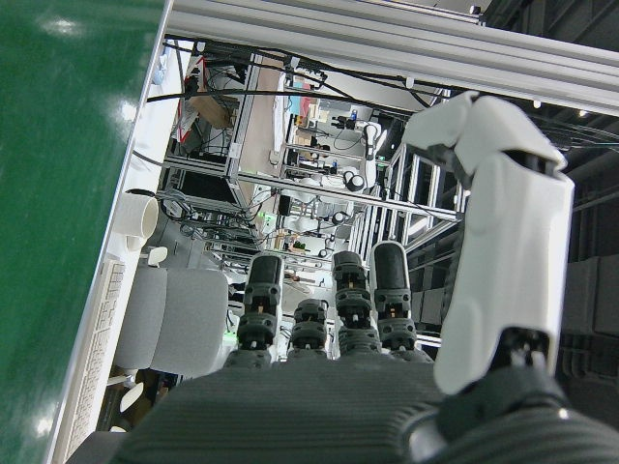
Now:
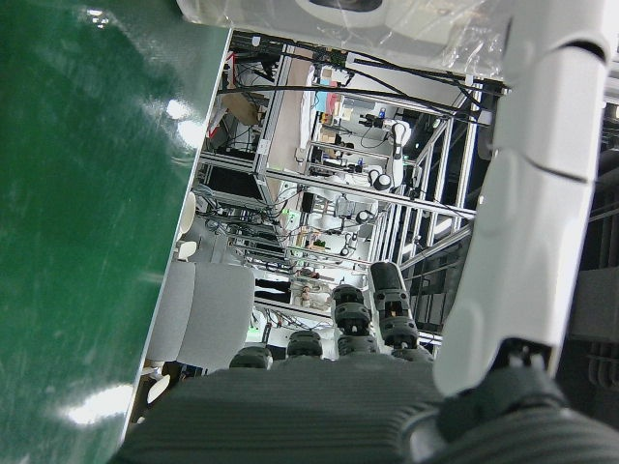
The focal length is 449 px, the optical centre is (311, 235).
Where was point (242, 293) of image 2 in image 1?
[216, 297]
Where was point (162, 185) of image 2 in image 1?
[81, 190]
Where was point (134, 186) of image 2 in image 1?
[42, 191]
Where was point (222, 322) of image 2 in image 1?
[196, 327]
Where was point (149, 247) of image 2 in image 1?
[68, 252]
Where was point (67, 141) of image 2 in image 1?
out of view
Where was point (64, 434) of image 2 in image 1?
out of view
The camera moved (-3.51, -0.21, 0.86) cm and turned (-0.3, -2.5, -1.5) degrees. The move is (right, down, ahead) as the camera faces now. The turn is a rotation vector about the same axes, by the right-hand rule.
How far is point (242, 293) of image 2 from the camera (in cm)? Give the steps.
Match in image 1: (216, 297)
Lens distortion: small
Without the rotation = (216, 297) rotated by (0.3, 2.5, 1.5) degrees = (235, 292)
Disparity in x = 235 - 242 = -7 px, too small to triangulate
Depth ≈ 185.3 cm
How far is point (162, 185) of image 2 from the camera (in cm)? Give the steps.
Match in image 1: (81, 190)
Lens distortion: small
Without the rotation = (81, 190) rotated by (0.3, 2.5, 1.5) degrees = (106, 183)
Disparity in x = 106 - 162 = -56 px
Pixels from centre = 106 - 311 = -205 px
Depth = (focal length × move right - pixels from centre × move ahead) / disparity = (449 × (-3.51) - (-205) × 0.86) / (-56) = (-1575.99 - (-176.3)) / (-56) = -1399.69 / (-56) = 25.0 cm
